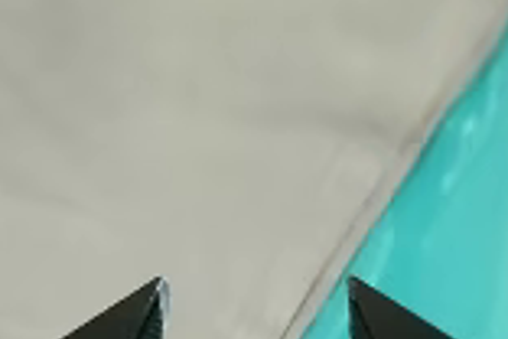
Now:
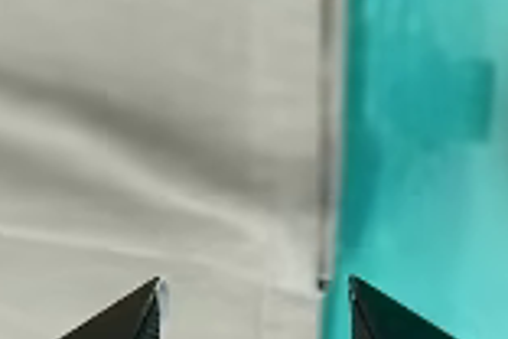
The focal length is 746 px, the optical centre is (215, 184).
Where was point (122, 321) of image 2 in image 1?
on the gripper
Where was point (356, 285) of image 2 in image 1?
on the gripper
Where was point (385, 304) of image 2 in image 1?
on the gripper
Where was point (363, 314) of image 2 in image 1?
on the gripper
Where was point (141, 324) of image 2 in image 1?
on the gripper
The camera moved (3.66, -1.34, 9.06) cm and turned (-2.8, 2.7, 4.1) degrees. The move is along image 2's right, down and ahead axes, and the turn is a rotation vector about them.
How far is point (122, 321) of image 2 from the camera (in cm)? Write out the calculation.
Match in image 1: it moves with the camera, so can't triangulate
Depth by eye ≈ 16.8 cm
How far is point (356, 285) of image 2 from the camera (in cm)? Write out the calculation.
Match in image 1: it moves with the camera, so can't triangulate
Depth by eye ≈ 19.0 cm
